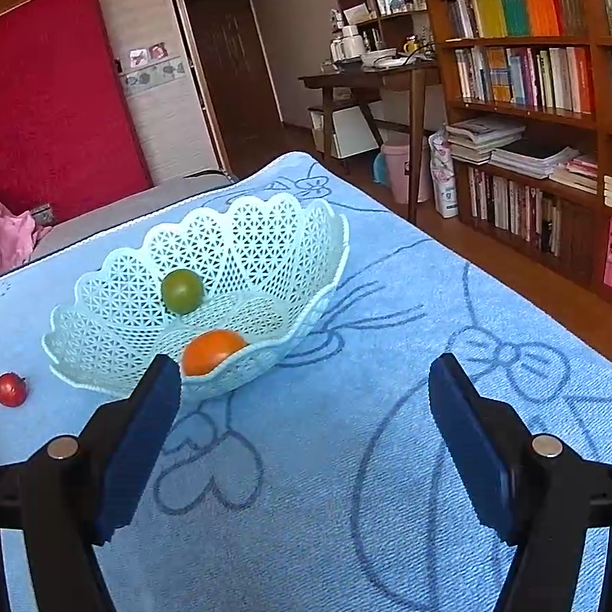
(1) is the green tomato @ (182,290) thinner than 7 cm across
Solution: Yes
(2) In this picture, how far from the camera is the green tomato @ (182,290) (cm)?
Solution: About 31.6 cm
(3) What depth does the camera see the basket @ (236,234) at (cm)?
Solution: About 35.9 cm
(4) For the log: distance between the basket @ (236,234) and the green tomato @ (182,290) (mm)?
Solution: About 71 mm
